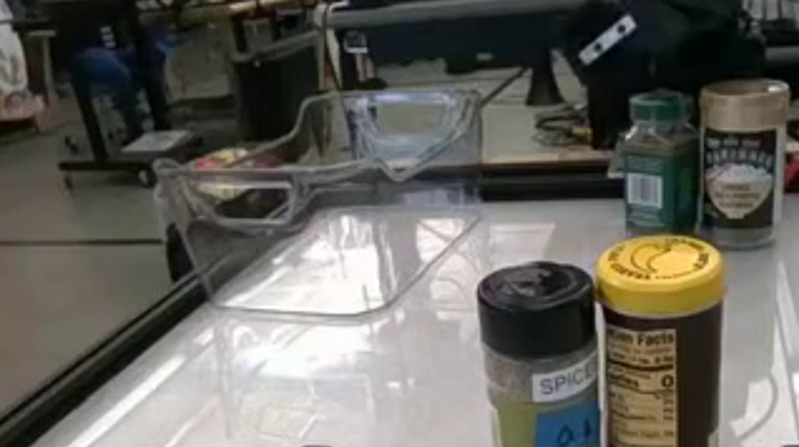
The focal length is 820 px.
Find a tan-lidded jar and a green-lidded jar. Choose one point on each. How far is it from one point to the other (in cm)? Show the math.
Tan-lidded jar: at (747, 149), depth ≈ 56.8 cm
Green-lidded jar: at (659, 159), depth ≈ 59.6 cm
Gap across the image ≈ 5.6 cm
Depth gap = 59.6 − 56.8 = 2.8 cm
Straight-line distance = √(gap across the image² + depth gap²) = √(5.6² + 2.8²) = 6.3 cm
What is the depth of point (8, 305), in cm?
318.3
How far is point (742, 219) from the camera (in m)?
0.592
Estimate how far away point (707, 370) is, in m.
0.310
